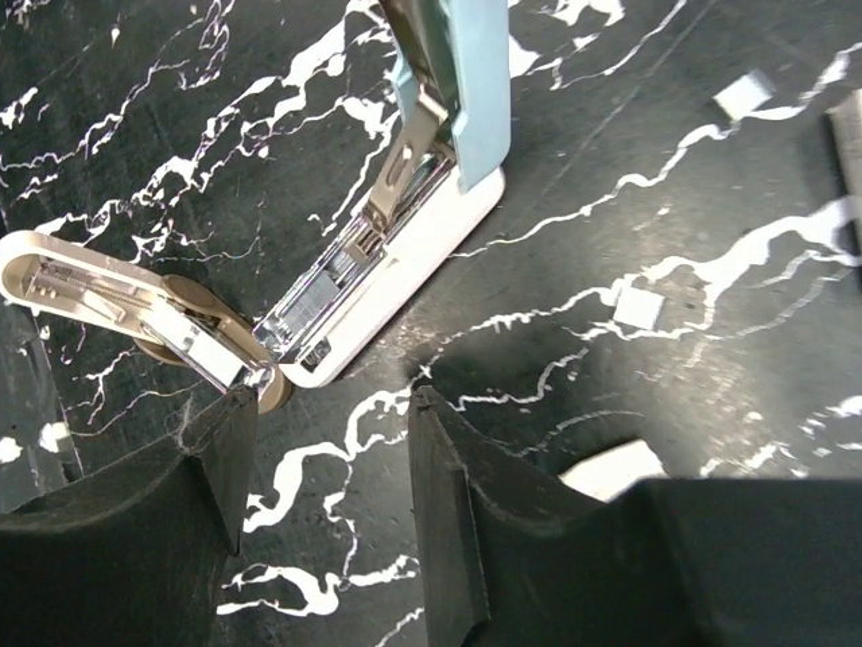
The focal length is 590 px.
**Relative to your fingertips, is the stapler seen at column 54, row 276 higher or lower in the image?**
higher

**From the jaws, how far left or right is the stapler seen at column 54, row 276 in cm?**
left by 9.8

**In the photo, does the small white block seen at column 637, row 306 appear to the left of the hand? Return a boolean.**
false

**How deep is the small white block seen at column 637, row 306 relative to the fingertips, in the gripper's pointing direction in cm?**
4.1

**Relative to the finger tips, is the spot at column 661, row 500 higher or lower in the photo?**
lower

